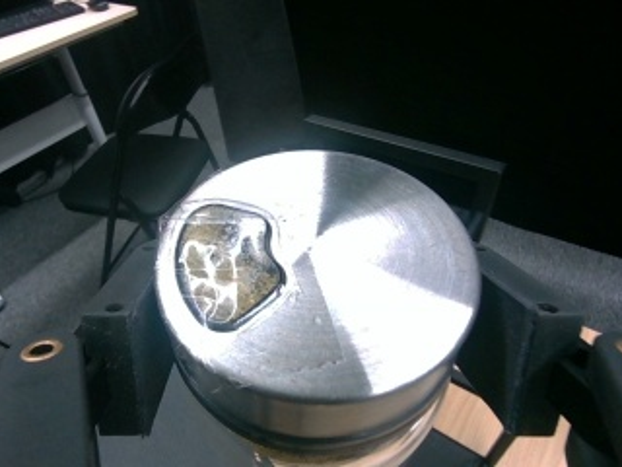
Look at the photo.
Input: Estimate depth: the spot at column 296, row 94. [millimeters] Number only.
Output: 1428
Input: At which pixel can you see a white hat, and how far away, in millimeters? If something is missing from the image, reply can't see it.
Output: can't see it
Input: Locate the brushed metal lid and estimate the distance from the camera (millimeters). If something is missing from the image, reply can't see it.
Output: column 346, row 283, 77 mm
